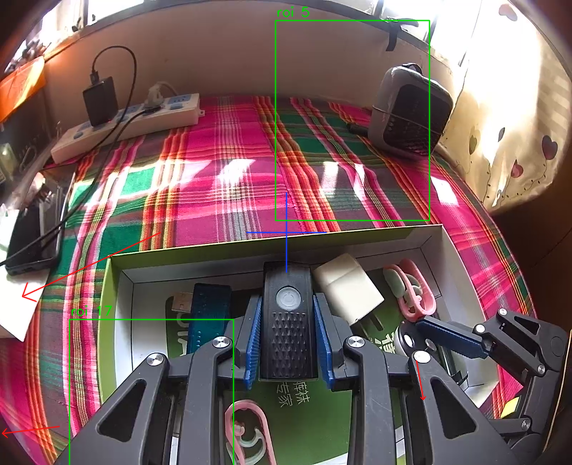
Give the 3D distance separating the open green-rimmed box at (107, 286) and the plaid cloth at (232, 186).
13.1cm
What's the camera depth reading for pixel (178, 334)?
11.1cm
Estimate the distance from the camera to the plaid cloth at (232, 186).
18.5cm
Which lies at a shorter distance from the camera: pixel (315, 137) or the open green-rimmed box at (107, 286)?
the open green-rimmed box at (107, 286)
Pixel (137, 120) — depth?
20.9cm
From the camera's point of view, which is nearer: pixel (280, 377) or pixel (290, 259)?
pixel (280, 377)
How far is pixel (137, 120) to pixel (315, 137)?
24.3cm
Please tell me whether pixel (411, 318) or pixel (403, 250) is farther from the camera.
pixel (403, 250)
